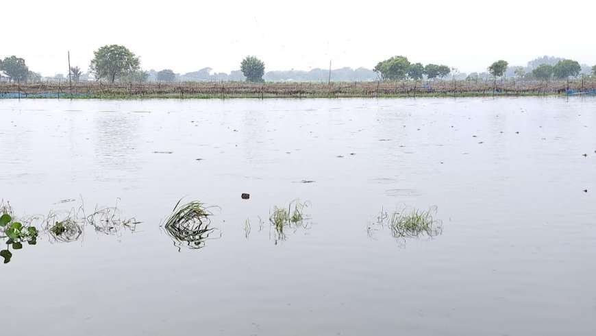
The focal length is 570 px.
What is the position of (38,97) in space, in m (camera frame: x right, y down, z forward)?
(-33.24, -9.00, 72.81)

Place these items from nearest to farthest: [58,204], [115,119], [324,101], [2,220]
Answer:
[2,220] < [58,204] < [115,119] < [324,101]

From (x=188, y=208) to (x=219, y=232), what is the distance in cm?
77

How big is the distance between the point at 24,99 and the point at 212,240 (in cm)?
6775

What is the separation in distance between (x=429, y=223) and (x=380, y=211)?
1.50 m

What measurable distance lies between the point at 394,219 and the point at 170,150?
13.8 m

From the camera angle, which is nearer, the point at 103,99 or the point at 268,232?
the point at 268,232

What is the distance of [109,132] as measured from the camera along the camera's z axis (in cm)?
3084

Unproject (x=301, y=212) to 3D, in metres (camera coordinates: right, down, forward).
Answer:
(0.08, 0.95, 12.26)

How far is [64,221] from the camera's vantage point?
35.4 feet

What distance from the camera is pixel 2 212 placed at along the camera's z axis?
38.8 feet

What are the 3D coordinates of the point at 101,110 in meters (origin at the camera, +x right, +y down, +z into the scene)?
(-17.32, -5.11, 50.12)

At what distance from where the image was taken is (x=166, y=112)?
152 ft

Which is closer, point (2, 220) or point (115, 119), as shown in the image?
point (2, 220)

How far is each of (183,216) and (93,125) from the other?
26955 millimetres

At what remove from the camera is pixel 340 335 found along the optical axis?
630 cm

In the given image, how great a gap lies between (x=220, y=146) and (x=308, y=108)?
99.8 ft

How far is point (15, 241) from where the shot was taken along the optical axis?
1021 cm

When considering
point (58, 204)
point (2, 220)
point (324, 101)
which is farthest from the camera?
point (324, 101)

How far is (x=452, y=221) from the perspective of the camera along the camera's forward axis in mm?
11445

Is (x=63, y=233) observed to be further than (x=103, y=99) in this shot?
No

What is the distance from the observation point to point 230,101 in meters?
67.2

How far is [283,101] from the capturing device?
6825 cm
